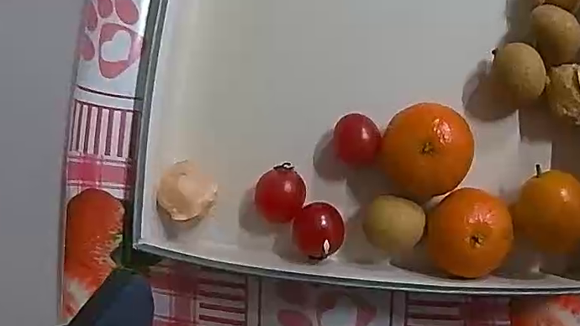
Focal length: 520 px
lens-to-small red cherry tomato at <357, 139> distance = 8.8 inches
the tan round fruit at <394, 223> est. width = 1.0 inches
